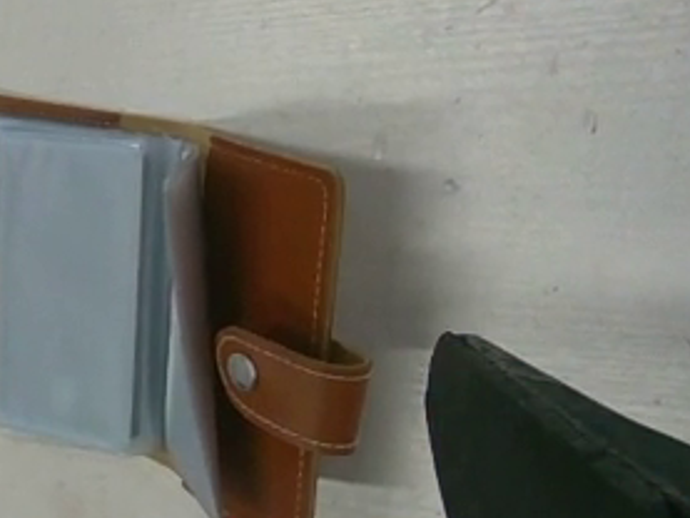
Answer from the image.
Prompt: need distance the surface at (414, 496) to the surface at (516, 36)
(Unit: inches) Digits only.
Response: 5

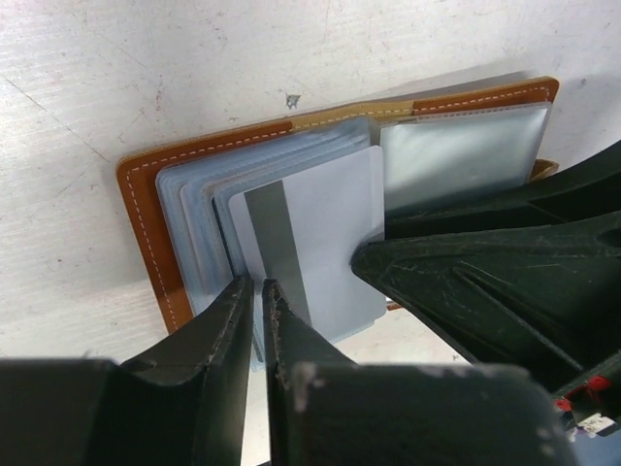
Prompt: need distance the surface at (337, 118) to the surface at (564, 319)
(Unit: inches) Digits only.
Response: 4

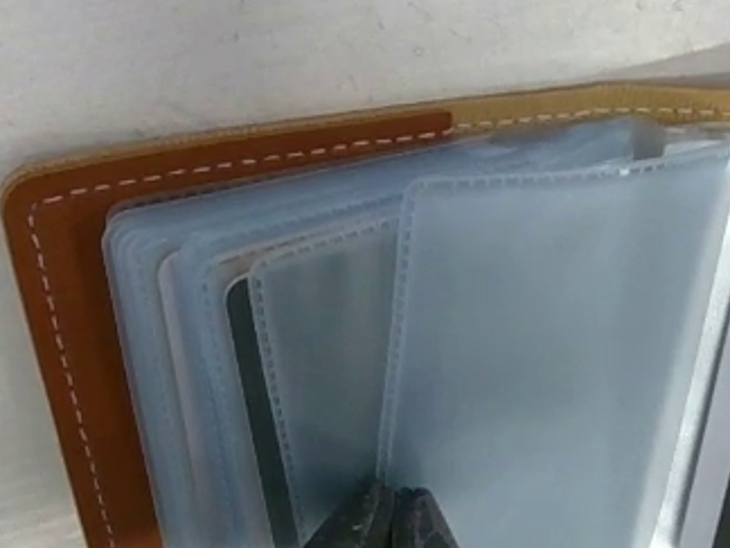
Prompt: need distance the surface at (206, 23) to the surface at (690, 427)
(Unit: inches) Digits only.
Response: 4

